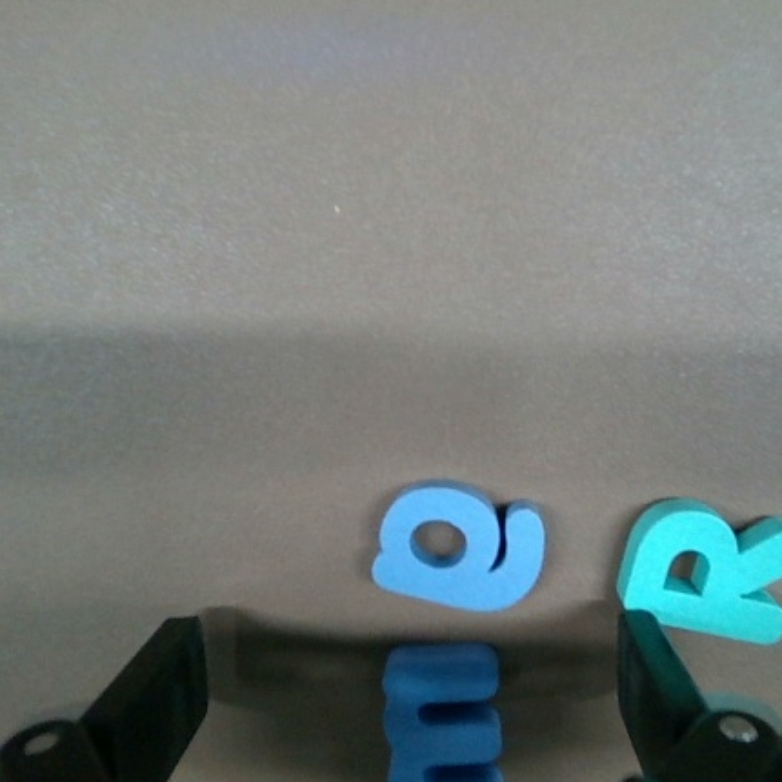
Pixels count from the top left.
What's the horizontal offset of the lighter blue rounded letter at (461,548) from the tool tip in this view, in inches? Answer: Probably 0.4 in to the right.
